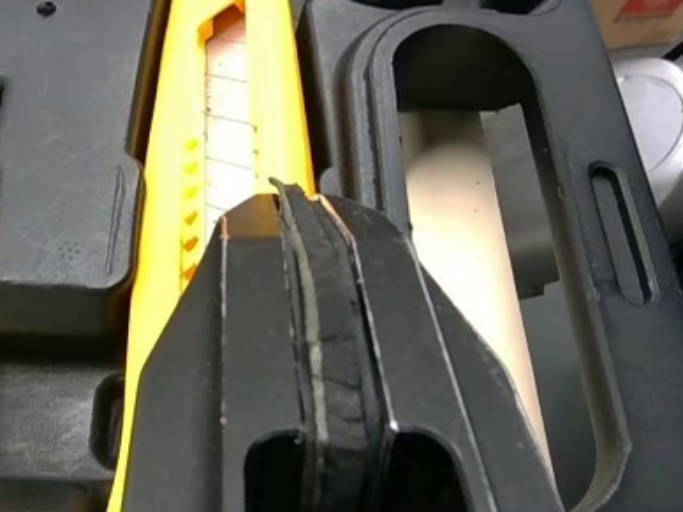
Find the depth of the surface at 229,60. Give it in inches. Format: JSON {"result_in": 5.1}
Estimate the true distance between the utility knife at 229,74 and the tool case at 78,23. Give it in inches. Format: JSON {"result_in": 1.2}
Determine the distance from the surface at 388,34 to the surface at 300,312. Give it in inches. Format: JSON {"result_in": 3.0}
Judging by depth only, is the surface at 300,312 nearer to the viewer than the tool case at 78,23? Format: JSON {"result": true}
How far do you reckon the surface at 500,382 is from the surface at 4,160? Give it in inches. Format: JSON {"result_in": 3.5}
Distance of the utility knife at 229,74 from the lens? Give it in inches. Format: JSON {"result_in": 5.0}
For my depth test, please say which of the surface at 500,382 and the surface at 381,185 is the farther object. Format: JSON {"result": "surface at 381,185"}
